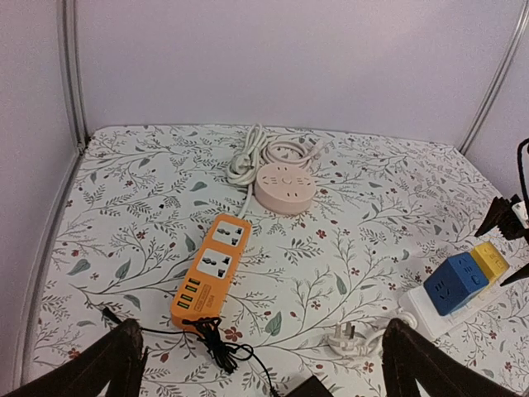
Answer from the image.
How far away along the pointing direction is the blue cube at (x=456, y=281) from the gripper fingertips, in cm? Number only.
15.1

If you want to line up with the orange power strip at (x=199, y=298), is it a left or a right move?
left

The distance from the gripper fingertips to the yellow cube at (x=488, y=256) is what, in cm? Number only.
40.4

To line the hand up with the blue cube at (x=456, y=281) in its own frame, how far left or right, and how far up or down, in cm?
24.3 to the right; 13.1 down

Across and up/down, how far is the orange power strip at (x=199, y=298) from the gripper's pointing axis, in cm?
6.7 to the left; 12.9 down

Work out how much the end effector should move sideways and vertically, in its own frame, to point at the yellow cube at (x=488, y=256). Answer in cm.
33.2 to the right; 13.0 down

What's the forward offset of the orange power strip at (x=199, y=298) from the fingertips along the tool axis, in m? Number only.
0.145

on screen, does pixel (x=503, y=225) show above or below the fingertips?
above

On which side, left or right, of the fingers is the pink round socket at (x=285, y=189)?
right

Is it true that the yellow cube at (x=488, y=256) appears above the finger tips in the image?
yes

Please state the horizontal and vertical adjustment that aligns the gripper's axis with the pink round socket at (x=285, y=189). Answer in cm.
3.5 to the right; 9.1 down

